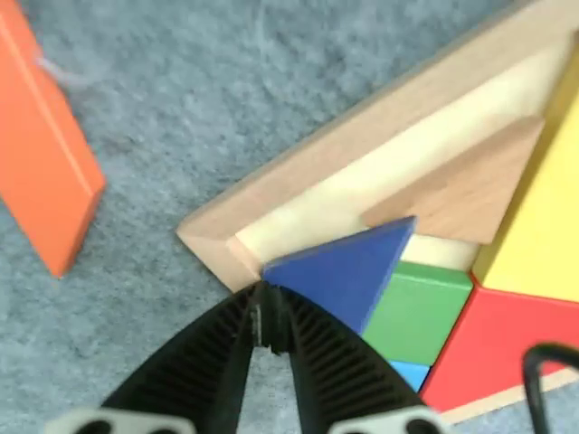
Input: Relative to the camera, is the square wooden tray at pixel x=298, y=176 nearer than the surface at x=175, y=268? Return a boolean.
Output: true
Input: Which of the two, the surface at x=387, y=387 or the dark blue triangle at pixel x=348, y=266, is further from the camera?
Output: dark blue triangle at pixel x=348, y=266
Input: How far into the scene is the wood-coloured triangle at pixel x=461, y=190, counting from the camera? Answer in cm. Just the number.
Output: 10.2
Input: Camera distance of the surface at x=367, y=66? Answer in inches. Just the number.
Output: 3.8
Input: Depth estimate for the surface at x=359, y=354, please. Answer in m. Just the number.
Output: 0.093
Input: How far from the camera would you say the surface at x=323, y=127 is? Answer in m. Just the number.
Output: 0.102
